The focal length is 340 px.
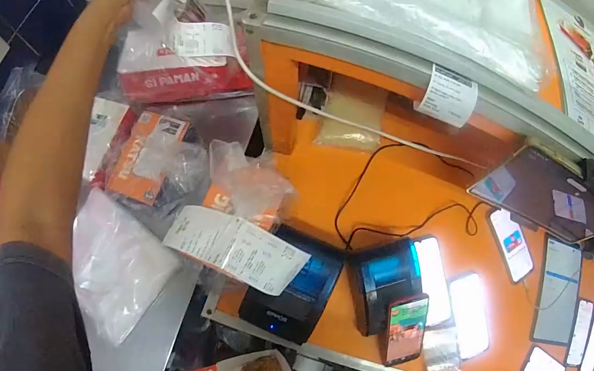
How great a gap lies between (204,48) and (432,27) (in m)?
0.346

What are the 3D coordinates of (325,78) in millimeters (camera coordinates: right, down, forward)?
(62, -212, 652)

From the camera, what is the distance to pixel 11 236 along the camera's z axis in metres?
0.189

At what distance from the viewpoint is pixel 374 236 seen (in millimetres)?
625

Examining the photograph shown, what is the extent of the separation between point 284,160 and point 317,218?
13.0 cm

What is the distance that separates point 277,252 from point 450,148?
1.539ft

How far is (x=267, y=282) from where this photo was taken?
47.4 centimetres

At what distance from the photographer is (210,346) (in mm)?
1004

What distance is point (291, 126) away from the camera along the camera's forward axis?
1.854ft

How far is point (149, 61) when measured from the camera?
1.576 feet

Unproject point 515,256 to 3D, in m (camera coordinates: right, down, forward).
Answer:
(0.485, 0.136, 0.620)

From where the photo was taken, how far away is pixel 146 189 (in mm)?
551

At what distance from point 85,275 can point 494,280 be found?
83.6 centimetres

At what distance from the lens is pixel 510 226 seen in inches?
25.16

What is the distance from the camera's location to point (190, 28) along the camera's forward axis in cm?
50.6

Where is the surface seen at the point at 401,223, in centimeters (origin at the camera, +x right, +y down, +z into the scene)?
(20.4, 6.8, 63.4)

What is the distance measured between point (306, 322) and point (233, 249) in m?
0.169

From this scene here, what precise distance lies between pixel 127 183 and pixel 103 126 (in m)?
0.143
